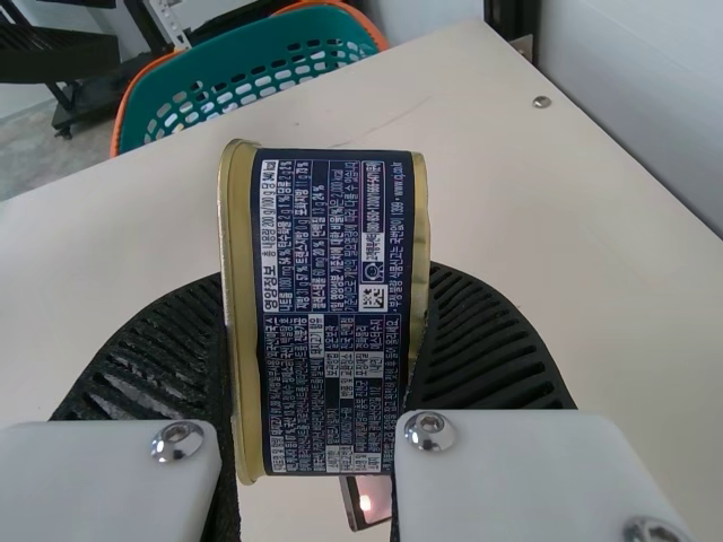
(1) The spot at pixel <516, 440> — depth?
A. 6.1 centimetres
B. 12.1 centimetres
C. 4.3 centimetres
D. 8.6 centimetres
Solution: A. 6.1 centimetres
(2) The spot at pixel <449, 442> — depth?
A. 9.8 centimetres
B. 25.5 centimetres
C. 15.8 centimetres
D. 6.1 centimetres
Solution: D. 6.1 centimetres
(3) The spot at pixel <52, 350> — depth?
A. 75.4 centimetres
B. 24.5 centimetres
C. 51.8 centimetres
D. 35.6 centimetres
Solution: D. 35.6 centimetres
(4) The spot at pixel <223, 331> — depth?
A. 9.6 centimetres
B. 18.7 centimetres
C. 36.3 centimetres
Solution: A. 9.6 centimetres
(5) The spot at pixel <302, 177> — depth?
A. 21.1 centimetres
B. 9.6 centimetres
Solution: B. 9.6 centimetres
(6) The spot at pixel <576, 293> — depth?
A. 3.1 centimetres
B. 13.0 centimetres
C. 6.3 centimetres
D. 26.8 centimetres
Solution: D. 26.8 centimetres
